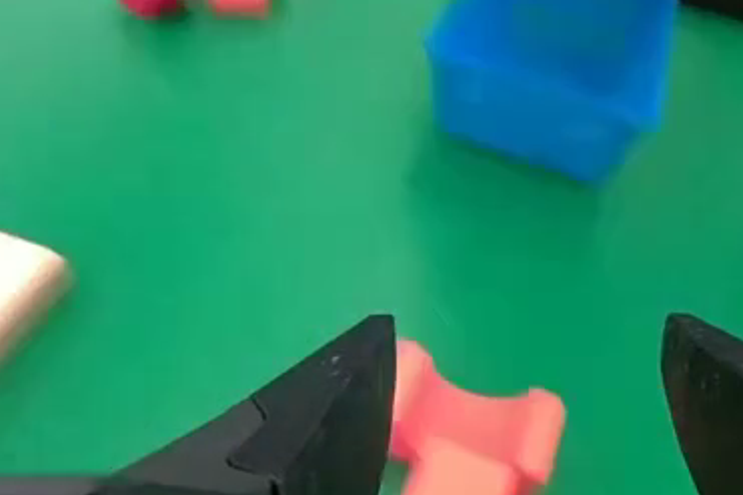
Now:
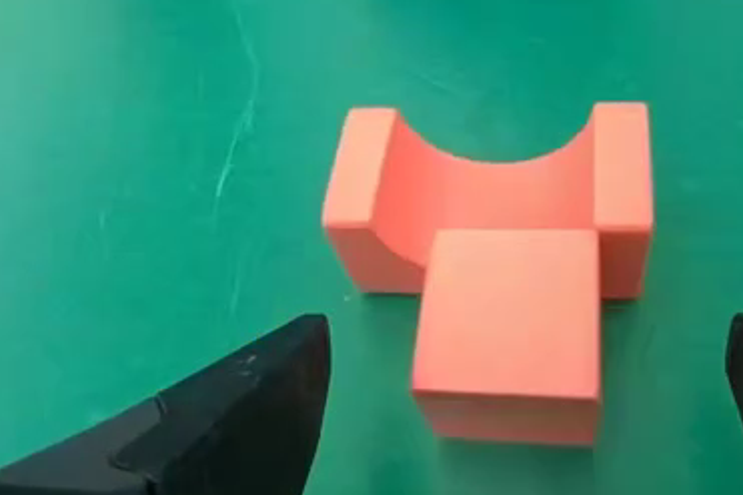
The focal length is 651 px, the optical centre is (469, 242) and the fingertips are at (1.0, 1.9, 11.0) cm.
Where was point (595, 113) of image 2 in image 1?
[530, 392]
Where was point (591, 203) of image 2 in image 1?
[516, 449]
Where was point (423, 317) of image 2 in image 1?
[409, 485]
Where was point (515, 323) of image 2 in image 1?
out of view
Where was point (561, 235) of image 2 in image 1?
[495, 462]
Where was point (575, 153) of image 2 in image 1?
[515, 416]
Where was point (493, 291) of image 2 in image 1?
[455, 488]
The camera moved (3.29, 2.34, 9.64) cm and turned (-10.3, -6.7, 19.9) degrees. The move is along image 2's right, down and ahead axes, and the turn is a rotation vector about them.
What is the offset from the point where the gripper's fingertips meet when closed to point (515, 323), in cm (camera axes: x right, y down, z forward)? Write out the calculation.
Match in image 1: out of view, so can't triangulate
Depth by eye ~ 9.5 cm
Right of the camera = (x - centre x) * depth / focal length = (515 - 469) * 9.5 / 651 = 0.7 cm
Down from the camera = (y - centre y) * depth / focal length = (323 - 242) * 9.5 / 651 = 1.2 cm
From the fingertips = (right, down, depth) - fingertips = (0.7, 1.2, 9.5) - (1.0, 1.9, 11.0) = (-0.3, -0.7, -1.5) cm
Would closing now pinch that exact spot? maybe
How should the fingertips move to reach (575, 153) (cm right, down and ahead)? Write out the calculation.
Match in image 1: (515, 416)
Lens distortion: small
Without the rotation = (515, 416) rotated by (10.3, 6.7, -19.9) degrees = (625, 261)
Parallax in y = 261 - 153 = 108 px
Pixels from centre = 261 - 242 = 19 px
Depth = (focal length * move down - pixels from centre * move ahead) / parallax = (651 * 2.34 - 19 * 9.64) / 108 = (1523.34 - 183.16) / 108 = 1340.18 / 108 = 12.4 cm
Right of the camera = (x - centre x) * depth / focal length = (575 - 469) * 12.4 / 651 = 2.0 cm
Down from the camera = (y - centre y) * depth / focal length = (153 - 242) * 12.4 / 651 = -1.7 cm
From the fingertips = (right, down, depth) - fingertips = (2.0, -1.7, 12.4) - (1.0, 1.9, 11.0) = (1.0, -3.6, 1.4) cm
Would closing now pinch that exact spot? no
